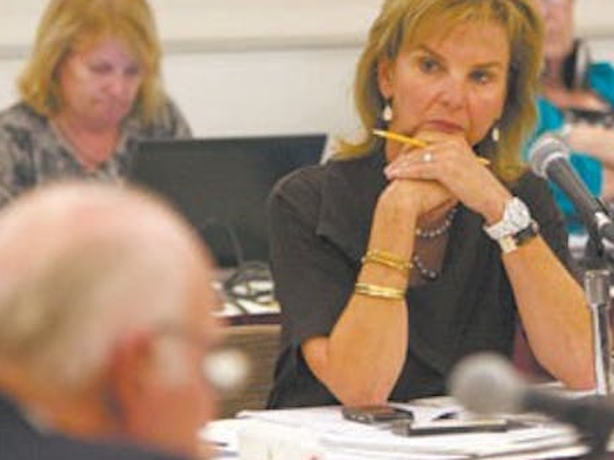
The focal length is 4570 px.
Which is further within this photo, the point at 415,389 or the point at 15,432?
the point at 415,389

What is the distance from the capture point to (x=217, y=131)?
13.5m

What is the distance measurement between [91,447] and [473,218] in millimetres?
4222

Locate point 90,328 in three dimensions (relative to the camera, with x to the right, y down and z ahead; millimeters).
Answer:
(-154, 70, 3263)

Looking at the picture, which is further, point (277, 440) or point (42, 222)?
point (277, 440)

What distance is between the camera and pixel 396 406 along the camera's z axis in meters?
6.98

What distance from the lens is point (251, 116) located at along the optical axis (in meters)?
13.6

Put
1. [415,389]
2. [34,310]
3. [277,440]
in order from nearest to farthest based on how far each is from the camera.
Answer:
1. [34,310]
2. [277,440]
3. [415,389]

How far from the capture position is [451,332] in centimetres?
727

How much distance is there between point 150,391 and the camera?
336 centimetres

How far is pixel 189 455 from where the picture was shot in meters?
3.52

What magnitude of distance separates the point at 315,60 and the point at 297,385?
256 inches

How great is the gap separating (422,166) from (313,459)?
130 centimetres

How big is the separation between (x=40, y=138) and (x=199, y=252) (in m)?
8.16

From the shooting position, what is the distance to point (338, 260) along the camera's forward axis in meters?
7.26

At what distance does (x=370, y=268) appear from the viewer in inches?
277

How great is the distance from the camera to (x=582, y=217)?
259 inches

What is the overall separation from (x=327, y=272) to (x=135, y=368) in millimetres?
3910

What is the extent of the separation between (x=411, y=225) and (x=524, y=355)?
683 mm

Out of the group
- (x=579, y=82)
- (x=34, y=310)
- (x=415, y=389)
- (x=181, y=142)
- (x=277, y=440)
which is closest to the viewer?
(x=34, y=310)

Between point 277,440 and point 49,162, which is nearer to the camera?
point 277,440

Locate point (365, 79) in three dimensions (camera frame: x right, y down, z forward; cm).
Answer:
(10, -25, 753)

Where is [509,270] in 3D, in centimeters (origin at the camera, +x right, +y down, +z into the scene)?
(32, 6, 724)
